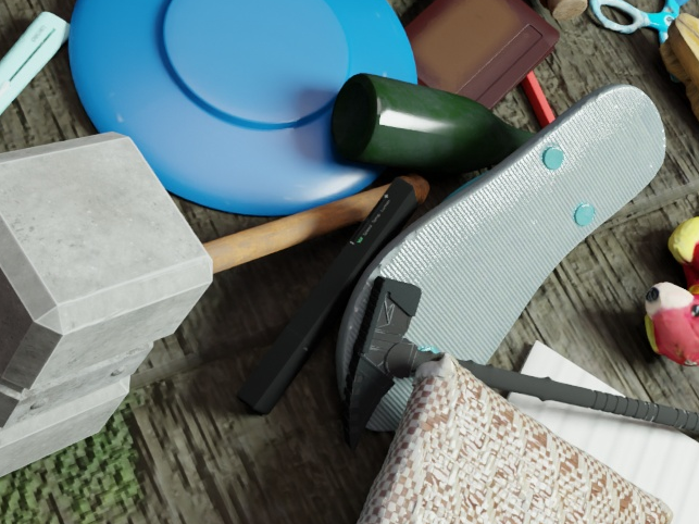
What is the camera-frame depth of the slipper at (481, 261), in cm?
60.8
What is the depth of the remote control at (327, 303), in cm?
56.0
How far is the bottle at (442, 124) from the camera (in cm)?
66.5
